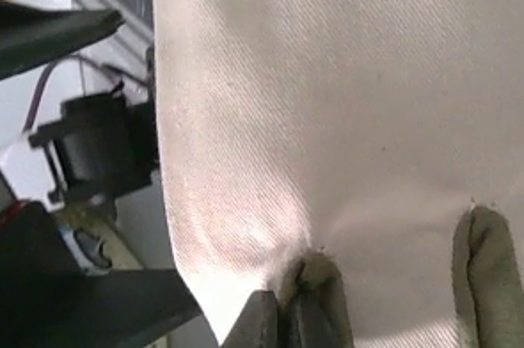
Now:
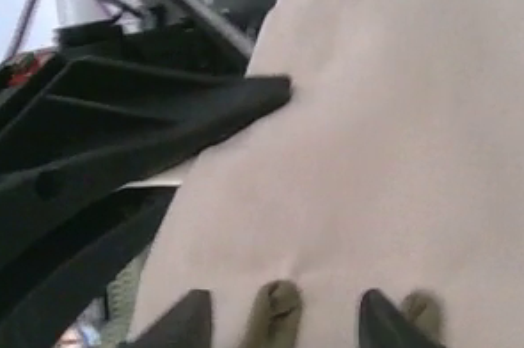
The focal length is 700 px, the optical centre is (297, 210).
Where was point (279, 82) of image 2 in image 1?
moved
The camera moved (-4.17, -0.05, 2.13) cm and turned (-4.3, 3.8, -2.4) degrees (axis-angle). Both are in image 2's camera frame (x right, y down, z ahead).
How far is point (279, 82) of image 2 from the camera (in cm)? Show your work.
In image 1: it moved, so can't triangulate
Estimated depth ≈ 22.9 cm
